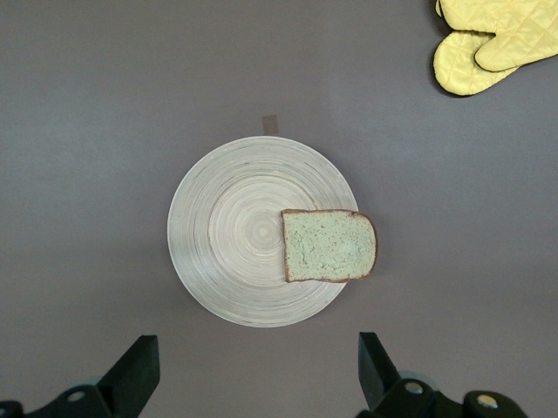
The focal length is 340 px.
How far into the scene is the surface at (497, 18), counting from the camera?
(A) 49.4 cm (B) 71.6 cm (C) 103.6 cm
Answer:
(A)
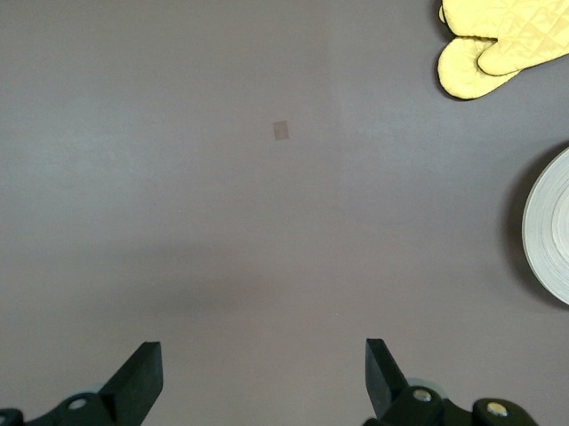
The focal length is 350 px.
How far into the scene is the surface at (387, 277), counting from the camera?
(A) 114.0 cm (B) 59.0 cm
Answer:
(B)
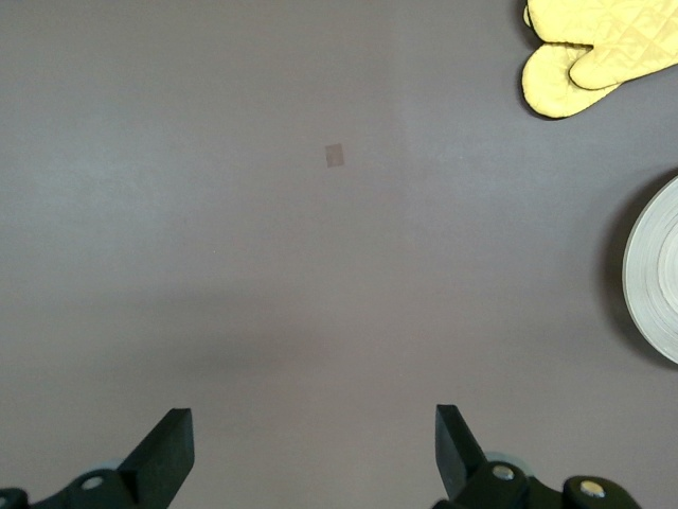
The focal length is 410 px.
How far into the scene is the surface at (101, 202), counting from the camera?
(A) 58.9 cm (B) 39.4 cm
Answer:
(A)
